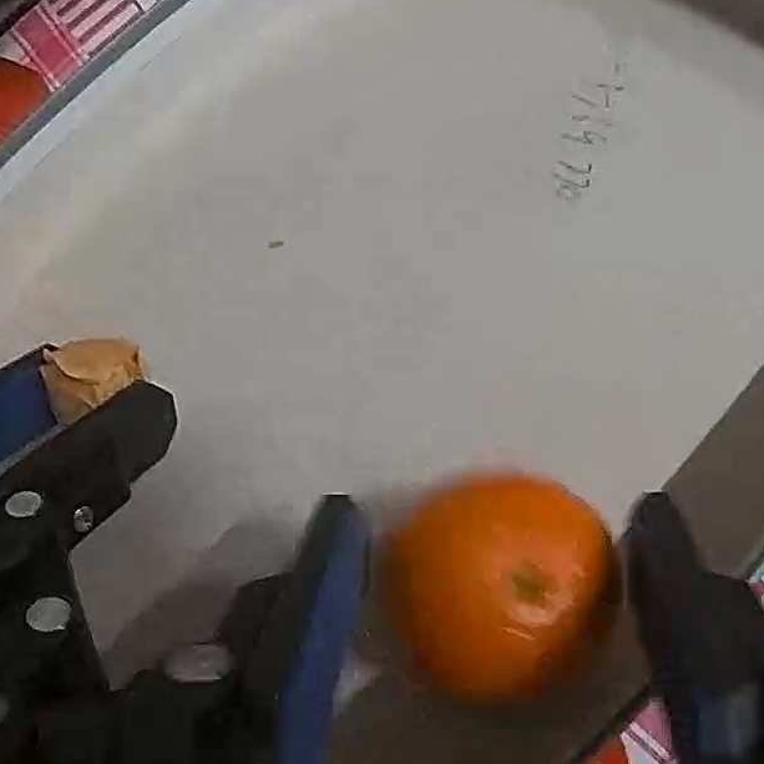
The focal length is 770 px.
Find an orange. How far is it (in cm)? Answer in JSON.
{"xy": [501, 583], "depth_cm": 11.3}
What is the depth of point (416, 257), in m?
0.184
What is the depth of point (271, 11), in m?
0.225
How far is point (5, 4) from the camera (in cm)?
114.6
